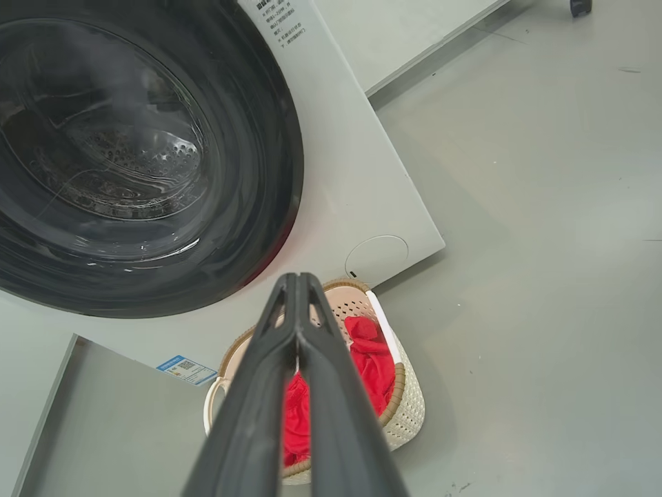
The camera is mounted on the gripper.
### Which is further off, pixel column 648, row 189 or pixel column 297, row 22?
Pixel column 648, row 189.

